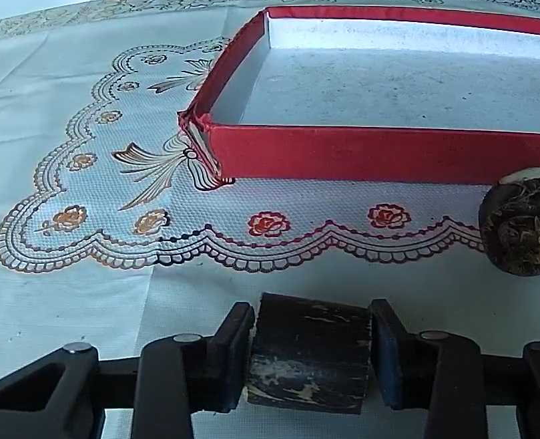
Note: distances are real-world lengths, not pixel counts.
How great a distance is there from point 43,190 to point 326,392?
19.8cm

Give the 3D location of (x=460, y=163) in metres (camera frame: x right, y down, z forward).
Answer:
(0.088, -0.026, 0.220)

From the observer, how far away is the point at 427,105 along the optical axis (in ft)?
0.974

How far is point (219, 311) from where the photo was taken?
18.4 centimetres

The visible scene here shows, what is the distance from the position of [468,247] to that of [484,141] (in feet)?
0.161

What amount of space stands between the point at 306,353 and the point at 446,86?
9.95 inches

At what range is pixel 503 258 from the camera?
18.3 cm

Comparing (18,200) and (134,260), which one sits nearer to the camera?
(134,260)

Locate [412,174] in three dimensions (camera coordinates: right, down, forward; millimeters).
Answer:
(67, -21, 229)

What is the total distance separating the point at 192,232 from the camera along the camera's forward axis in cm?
21.9

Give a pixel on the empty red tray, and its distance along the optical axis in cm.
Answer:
(482, 152), 21.3 cm

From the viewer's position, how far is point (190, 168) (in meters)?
0.258

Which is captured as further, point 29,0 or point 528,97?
point 29,0

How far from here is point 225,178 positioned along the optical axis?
9.84 inches

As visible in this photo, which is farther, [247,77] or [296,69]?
[296,69]

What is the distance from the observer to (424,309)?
17.7 centimetres

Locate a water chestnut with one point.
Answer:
(529, 228)

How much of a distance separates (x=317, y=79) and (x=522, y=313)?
221mm

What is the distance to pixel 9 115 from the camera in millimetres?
337
